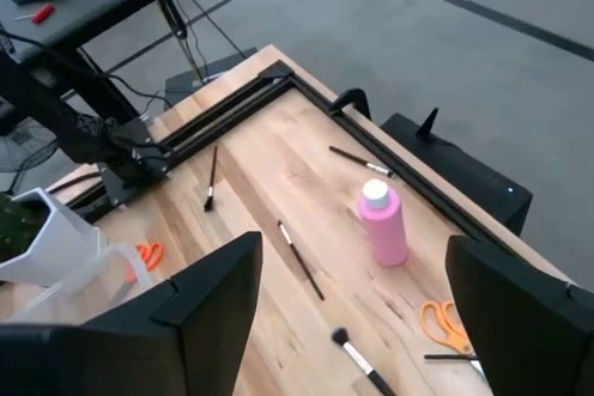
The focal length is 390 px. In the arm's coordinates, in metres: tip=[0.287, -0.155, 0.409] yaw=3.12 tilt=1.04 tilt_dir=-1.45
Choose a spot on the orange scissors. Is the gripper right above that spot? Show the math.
Orange scissors: pixel (455, 340)
Where the gripper would land: below the picture
Offset right in the picture ≈ 0.056 m
Offset up in the picture ≈ 0.085 m
Picture right, in the arm's axes = (cos(yaw), sin(yaw)) = (cos(3.12), sin(3.12)) = (-1.000, 0.022)
Picture up, in the arm's axes = (-sin(yaw), cos(yaw)) = (-0.022, -1.000)
Move = offset right · picture right + offset up · picture up = 0.056 · (-1.000, 0.022) + 0.085 · (-0.022, -1.000) = (-0.058, -0.084) m
Goal = tip + move = (0.287, -0.155) + (-0.058, -0.084) = (0.229, -0.239) m
Distance to move = √((-0.058)² + (-0.084)²) = 0.102 m
Lined up (within 0.02 m)? 0.102 ≥ 0.02, so no
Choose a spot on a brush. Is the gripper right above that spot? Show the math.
Brush: pixel (340, 337)
Where the gripper would land: below the picture
Offset right in the picture ≈ -0.086 m
Offset up in the picture ≈ 0.097 m
Picture right, in the arm's axes = (cos(yaw), sin(yaw)) = (cos(3.12), sin(3.12)) = (-1.000, 0.022)
Picture up, in the arm's axes = (-sin(yaw), cos(yaw)) = (-0.022, -1.000)
Move = offset right · picture right + offset up · picture up = -0.086 · (-1.000, 0.022) + 0.097 · (-0.022, -1.000) = (0.084, -0.099) m
Goal = tip + move = (0.287, -0.155) + (0.084, -0.099) = (0.371, -0.254) m
Distance to move = √(0.084² + (-0.099)²) = 0.130 m
Lined up (within 0.02 m)? 0.130 ≥ 0.02, so no
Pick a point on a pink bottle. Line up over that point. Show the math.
Pink bottle: pixel (381, 202)
Where the gripper would land: below the picture
Offset right in the picture ≈ -0.005 m
Offset up in the picture ≈ 0.196 m
Picture right, in the arm's axes = (cos(yaw), sin(yaw)) = (cos(3.12), sin(3.12)) = (-1.000, 0.022)
Picture up, in the arm's axes = (-sin(yaw), cos(yaw)) = (-0.022, -1.000)
Move = offset right · picture right + offset up · picture up = -0.005 · (-1.000, 0.022) + 0.196 · (-0.022, -1.000) = (0.001, -0.196) m
Goal = tip + move = (0.287, -0.155) + (0.001, -0.196) = (0.288, -0.351) m
Distance to move = √(0.001² + (-0.196)²) = 0.196 m
Lined up before the move (within 0.02 m)? 0.196 ≥ 0.02, so no
